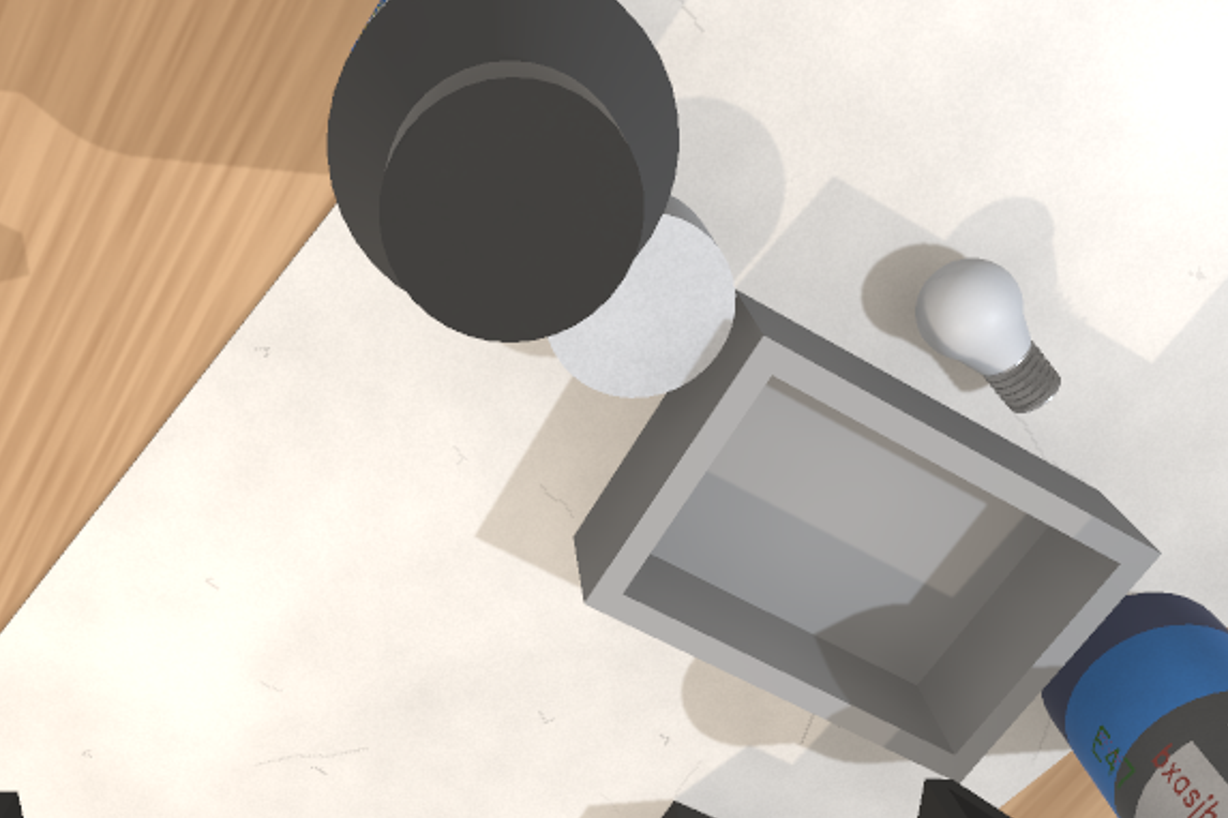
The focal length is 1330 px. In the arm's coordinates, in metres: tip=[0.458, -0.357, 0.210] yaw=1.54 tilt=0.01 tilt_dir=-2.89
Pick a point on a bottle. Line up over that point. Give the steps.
Bottle: pixel (502, 142)
Where the gripper would land: (467, 304)
Offset right in the picture ≈ 0.004 m
Offset up in the picture ≈ 0.056 m
Picture right, in the arm's axes = (cos(yaw), sin(yaw)) = (cos(1.54), sin(1.54)) = (0.031, 1.000)
Picture up, in the arm's axes = (-sin(yaw), cos(yaw)) = (-1.000, 0.031)
Move = offset right × picture right + offset up × picture up = 0.004 × (0.031, 1.000) + 0.056 × (-1.000, 0.031) = (-0.056, 0.006) m
Target = tip + move = (0.458, -0.357) + (-0.056, 0.006) = (0.402, -0.351) m
Distance to move = √((-0.056)² + 0.006²) = 0.056 m
Lined up before moving (within 0.02 m)? 0.056 ≥ 0.02, so no
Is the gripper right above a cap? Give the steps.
Cap: pixel (656, 315)
Where the gripper would land: (467, 304)
Offset right in the picture ≈ 0.037 m
Offset up in the picture ≈ 0.005 m
Picture right, in the arm's axes = (cos(yaw), sin(yaw)) = (cos(1.54), sin(1.54)) = (0.031, 1.000)
Picture up, in the arm's axes = (-sin(yaw), cos(yaw)) = (-1.000, 0.031)
Move = offset right × picture right + offset up × picture up = 0.037 × (0.031, 1.000) + 0.005 × (-1.000, 0.031) = (-0.004, 0.037) m
Target = tip + move = (0.458, -0.357) + (-0.004, 0.037) = (0.454, -0.320) m
Distance to move = √((-0.004)² + 0.037²) = 0.037 m
Lined up (within 0.02 m)? 0.037 ≥ 0.02, so no
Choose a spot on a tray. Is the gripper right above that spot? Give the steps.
Tray: pixel (854, 544)
Where the gripper would land: (467, 304)
Offset right in the picture ≈ 0.087 m
Offset up in the picture ≈ -0.055 m
Picture right, in the arm's axes = (cos(yaw), sin(yaw)) = (cos(1.54), sin(1.54)) = (0.031, 1.000)
Picture up, in the arm's axes = (-sin(yaw), cos(yaw)) = (-1.000, 0.031)
Move = offset right × picture right + offset up × picture up = 0.087 × (0.031, 1.000) + (-0.055) × (-1.000, 0.031) = (0.058, 0.085) m
Target = tip + move = (0.458, -0.357) + (0.058, 0.085) = (0.516, -0.272) m
Distance to move = √(0.058² + 0.085²) = 0.103 m
Lined up (within 0.02 m)? 0.103 ≥ 0.02, so no
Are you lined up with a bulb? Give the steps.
Bulb: pixel (986, 330)
Where the gripper would land: (467, 304)
Offset right in the picture ≈ 0.102 m
Offset up in the picture ≈ 0.000 m
Picture right, in the arm's axes = (cos(yaw), sin(yaw)) = (cos(1.54), sin(1.54)) = (0.031, 1.000)
Picture up, in the arm's axes = (-sin(yaw), cos(yaw)) = (-1.000, 0.031)
Move = offset right × picture right + offset up × picture up = 0.102 × (0.031, 1.000) + 0.000 × (-1.000, 0.031) = (0.003, 0.102) m
Target = tip + move = (0.458, -0.357) + (0.003, 0.102) = (0.461, -0.255) m
Distance to move = √(0.003² + 0.102²) = 0.102 m
Lined up (within 0.02 m)? 0.102 ≥ 0.02, so no
